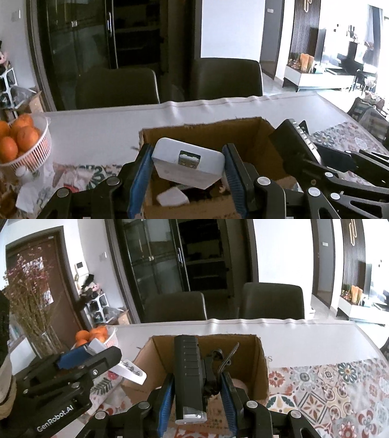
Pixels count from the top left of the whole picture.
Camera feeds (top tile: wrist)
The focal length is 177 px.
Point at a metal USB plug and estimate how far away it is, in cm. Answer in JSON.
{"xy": [188, 162], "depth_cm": 10.7}
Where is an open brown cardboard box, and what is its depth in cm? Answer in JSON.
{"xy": [198, 215], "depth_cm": 19.4}
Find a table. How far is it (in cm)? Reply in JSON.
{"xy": [109, 135], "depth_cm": 49.7}
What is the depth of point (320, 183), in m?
0.090
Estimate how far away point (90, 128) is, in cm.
51.8
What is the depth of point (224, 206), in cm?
18.9
